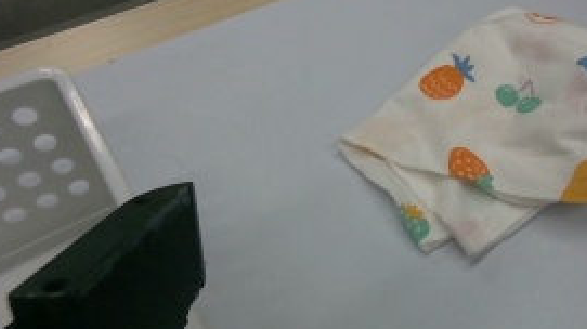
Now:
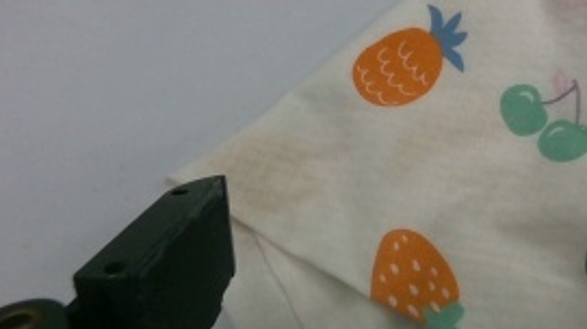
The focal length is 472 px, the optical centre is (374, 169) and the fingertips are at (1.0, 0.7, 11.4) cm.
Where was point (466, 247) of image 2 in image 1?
[489, 153]
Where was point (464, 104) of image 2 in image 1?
[477, 96]
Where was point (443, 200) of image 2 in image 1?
[474, 136]
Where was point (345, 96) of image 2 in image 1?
[418, 98]
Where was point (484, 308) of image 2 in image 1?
[501, 175]
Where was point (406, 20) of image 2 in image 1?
[441, 62]
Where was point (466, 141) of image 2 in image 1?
[481, 111]
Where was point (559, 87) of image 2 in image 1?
[522, 83]
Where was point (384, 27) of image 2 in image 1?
[430, 66]
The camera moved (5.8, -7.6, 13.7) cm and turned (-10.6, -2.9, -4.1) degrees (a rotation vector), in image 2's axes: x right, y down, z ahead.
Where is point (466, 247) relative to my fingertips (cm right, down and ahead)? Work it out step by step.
In image 1: (489, 153)
Lens distortion: small
Corrected for the turn = (489, 153) rotated by (10.6, 2.9, 4.1) degrees = (522, 73)
Parallax in y = 73 - 247 = -174 px
Pixels from centre = 73 - 169 = -96 px
Depth = (focal length × move down - pixels from centre × move ahead) / parallax = (472 × (-7.6) - (-96) × 13.7) / (-174) = (-3587.2 - (-1315.2)) / (-174) = -2272 / (-174) = 13.1 cm
Right of the camera = (x - centre x) × depth / focal length = (466 - 374) × 13.1 / 472 = 2.6 cm
Down from the camera = (y - centre y) × depth / focal length = (247 - 169) × 13.1 / 472 = 2.2 cm
From the fingertips = (right, down, depth) - fingertips = (2.6, 2.2, 13.1) - (1.0, 0.7, 11.4) = (1.6, 1.5, 1.7) cm
Would closing now pinch that exact spot? no
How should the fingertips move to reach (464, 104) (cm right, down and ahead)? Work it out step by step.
In image 1: (477, 96)
Lens distortion: small
Corrected for the turn = (477, 96) rotated by (10.6, 2.9, 4.1) degrees = (516, 10)
Parallax in y = 10 - 104 = -94 px
Pixels from centre = 10 - 169 = -159 px
Depth = (focal length × move down - pixels from centre × move ahead) / parallax = (472 × (-7.6) - (-159) × 13.7) / (-94) = (-3587.2 - (-2178.3)) / (-94) = -1408.9 / (-94) = 15.0 cm
Right of the camera = (x - centre x) × depth / focal length = (464 - 374) × 15.0 / 472 = 2.9 cm
Down from the camera = (y - centre y) × depth / focal length = (104 - 169) × 15.0 / 472 = -2.1 cm
From the fingertips = (right, down, depth) - fingertips = (2.9, -2.1, 15.0) - (1.0, 0.7, 11.4) = (1.9, -2.8, 3.6) cm
Would closing now pinch that exact spot? no
